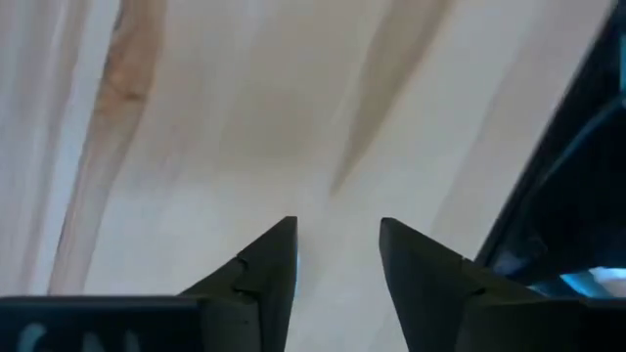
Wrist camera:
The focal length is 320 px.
Work out how far point (216,118) is from the camera's viewpoint. [m] Digits only.
Answer:
0.128
distance point (319,89) and point (386,255)
[m] Digits only.
Answer:
0.077
Which one is closer to the lens, point (255,220) or point (438,305), in this image?
Answer:
point (438,305)
